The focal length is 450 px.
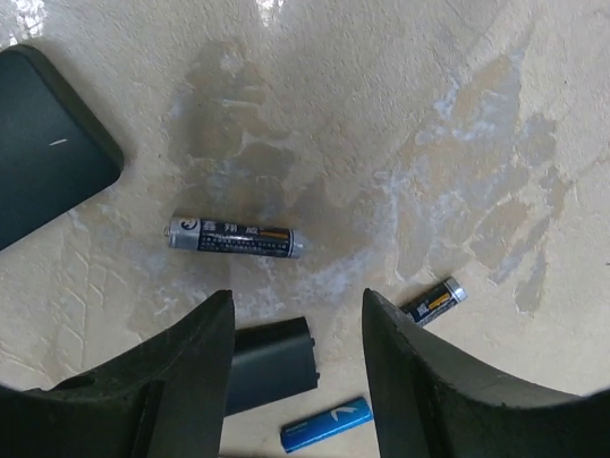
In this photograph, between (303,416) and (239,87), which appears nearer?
(239,87)

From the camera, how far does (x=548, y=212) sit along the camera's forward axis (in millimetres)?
170

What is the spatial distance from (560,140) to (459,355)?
0.339 ft

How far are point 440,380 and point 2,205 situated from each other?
112 millimetres

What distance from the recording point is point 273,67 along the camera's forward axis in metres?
0.12

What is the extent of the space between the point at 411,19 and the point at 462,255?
8.8cm

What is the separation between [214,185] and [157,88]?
0.03m

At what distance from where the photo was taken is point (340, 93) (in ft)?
0.43

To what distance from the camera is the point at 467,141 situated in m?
0.15

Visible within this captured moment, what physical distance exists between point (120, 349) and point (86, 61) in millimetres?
100

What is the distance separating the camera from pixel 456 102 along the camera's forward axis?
139 mm

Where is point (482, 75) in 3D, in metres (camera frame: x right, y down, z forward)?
(0.054, -0.047, 0.137)

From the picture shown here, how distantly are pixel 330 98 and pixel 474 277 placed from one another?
9.6 cm

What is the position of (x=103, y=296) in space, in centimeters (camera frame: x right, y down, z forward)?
(-6.8, 2.3, 14.8)

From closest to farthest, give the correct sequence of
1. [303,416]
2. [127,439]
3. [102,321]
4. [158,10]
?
[127,439] → [158,10] → [102,321] → [303,416]

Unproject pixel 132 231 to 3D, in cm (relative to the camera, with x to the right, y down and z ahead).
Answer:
(-5.4, 0.1, 13.9)

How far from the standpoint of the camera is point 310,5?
0.12m

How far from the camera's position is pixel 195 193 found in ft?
0.45

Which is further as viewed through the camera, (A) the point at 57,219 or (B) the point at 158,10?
(A) the point at 57,219

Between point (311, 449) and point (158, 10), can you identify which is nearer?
point (158, 10)

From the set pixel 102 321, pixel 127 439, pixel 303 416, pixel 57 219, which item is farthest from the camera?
pixel 303 416

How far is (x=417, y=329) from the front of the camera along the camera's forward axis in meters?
0.11

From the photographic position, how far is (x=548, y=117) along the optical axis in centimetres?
14.9
